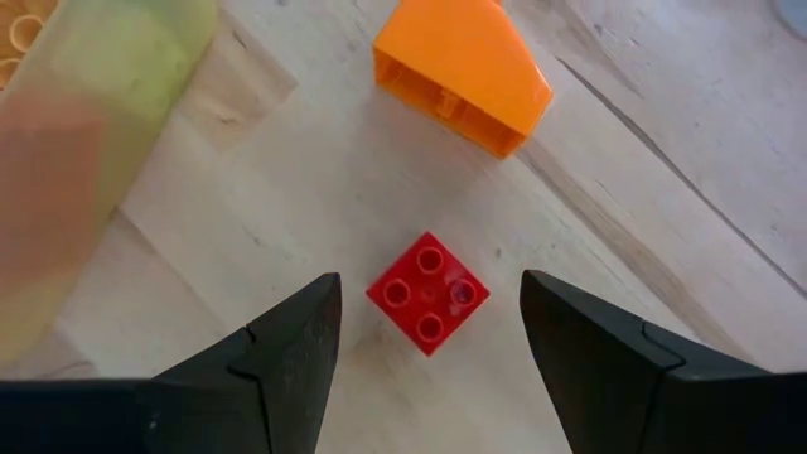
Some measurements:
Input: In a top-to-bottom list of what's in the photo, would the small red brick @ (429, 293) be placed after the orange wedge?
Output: yes
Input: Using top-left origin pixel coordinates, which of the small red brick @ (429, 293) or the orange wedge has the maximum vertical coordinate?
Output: the small red brick
